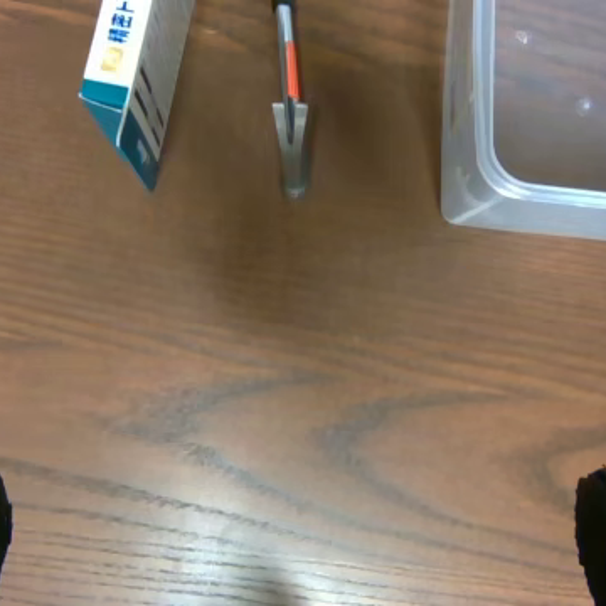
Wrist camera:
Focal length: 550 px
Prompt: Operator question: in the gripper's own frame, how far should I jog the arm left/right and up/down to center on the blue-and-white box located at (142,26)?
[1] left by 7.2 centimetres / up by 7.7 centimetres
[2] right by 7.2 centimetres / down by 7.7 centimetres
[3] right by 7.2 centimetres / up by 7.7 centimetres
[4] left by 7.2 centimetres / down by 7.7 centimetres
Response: [1]

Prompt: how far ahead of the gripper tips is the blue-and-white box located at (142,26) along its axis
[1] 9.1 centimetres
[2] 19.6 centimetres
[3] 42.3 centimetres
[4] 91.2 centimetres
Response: [2]

